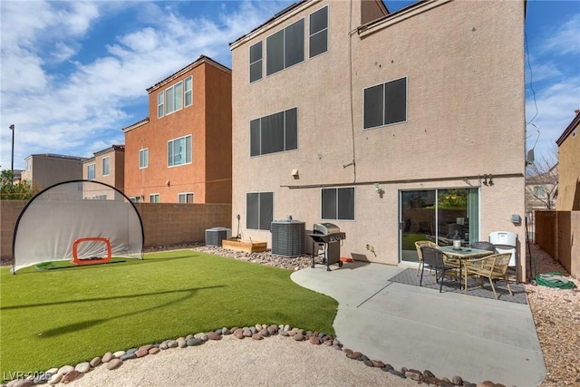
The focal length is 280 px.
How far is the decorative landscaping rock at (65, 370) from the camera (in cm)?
302.9
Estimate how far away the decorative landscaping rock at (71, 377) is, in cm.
292.4
